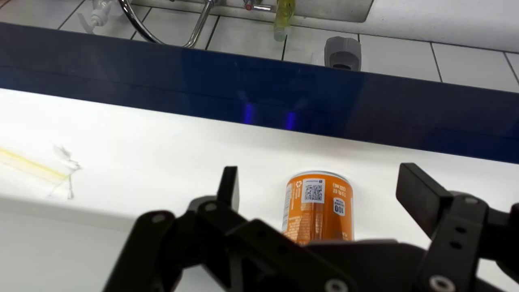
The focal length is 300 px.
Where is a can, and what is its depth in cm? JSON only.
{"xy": [318, 209], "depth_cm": 22.5}
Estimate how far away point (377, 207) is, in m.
0.280
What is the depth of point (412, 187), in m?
0.143
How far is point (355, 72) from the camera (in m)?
0.244
